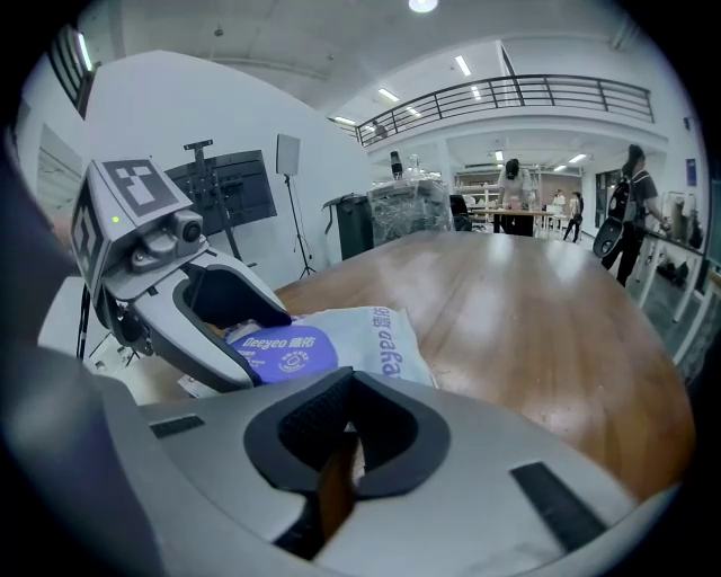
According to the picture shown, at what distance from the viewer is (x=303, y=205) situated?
6.426 feet

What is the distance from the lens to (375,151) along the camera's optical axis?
12.551 ft

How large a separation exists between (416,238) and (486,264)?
30.8 cm

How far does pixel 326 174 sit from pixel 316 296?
243.5 centimetres

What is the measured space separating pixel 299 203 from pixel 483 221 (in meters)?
3.880

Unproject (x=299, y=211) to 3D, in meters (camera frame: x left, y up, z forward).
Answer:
(0.712, 0.917, 1.928)

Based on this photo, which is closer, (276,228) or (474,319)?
(474,319)

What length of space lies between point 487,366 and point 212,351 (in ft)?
0.619

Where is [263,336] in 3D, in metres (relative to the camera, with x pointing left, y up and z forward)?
(0.085, -0.046, 0.139)

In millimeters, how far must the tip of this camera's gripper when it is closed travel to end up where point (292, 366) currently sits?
44

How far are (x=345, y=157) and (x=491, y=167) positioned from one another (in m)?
4.339

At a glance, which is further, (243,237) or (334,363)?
(243,237)

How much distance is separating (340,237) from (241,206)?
3.359ft

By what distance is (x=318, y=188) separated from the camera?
2057 millimetres

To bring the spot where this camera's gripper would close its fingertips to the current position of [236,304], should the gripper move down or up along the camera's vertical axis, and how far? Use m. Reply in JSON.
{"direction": "up", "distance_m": 0.034}

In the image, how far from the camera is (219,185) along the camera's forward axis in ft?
3.288

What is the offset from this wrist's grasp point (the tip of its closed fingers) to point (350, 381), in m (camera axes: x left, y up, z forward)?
(-0.003, -0.006, -0.010)

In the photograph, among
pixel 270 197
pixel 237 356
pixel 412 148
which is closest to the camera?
pixel 237 356

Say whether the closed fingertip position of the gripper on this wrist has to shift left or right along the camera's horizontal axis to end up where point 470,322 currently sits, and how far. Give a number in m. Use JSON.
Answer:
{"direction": "right", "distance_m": 0.122}

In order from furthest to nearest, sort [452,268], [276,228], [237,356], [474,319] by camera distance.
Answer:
[276,228] → [452,268] → [474,319] → [237,356]

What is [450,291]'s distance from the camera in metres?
0.216

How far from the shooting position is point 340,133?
6.878 ft

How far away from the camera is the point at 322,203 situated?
2158mm

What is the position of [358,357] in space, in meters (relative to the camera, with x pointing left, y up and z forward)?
(-0.001, -0.054, 0.122)

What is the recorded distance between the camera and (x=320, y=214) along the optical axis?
7.062 feet

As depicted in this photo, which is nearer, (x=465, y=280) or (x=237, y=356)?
(x=237, y=356)

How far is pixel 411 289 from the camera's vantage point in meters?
0.240
